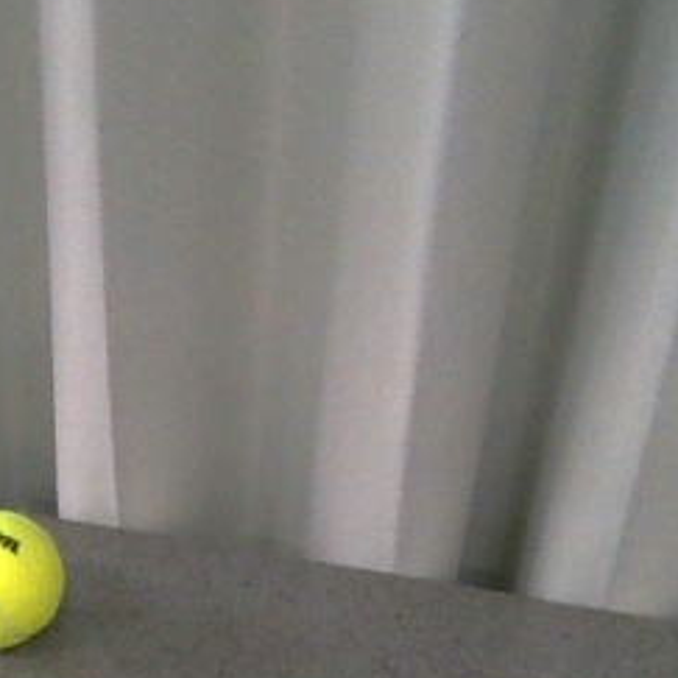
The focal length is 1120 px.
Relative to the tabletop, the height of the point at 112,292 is 6.2 in.
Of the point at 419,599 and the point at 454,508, the point at 419,599 is lower.
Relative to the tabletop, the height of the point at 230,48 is 10.9 in.
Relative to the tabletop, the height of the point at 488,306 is 6.5 in.
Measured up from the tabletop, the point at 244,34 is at 11.1 in.
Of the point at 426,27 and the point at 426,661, the point at 426,661 is lower.
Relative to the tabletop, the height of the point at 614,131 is 9.9 in.
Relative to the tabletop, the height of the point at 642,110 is 10.4 in.
